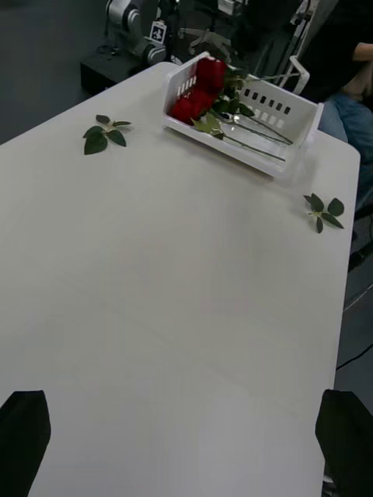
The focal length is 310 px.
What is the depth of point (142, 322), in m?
0.445
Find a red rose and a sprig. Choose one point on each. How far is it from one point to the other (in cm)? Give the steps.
Red rose: at (209, 74), depth ≈ 79.2 cm
Sprig: at (95, 138), depth ≈ 67.8 cm
Offset in the image plane ≈ 33.7 cm
Depth offset = 79.2 - 67.8 = 11.4 cm
Distance = √(offset in the image plane² + depth offset²) = √(33.7² + 11.4²) = 35.6 cm
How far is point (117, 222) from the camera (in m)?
0.552
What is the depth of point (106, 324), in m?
0.431
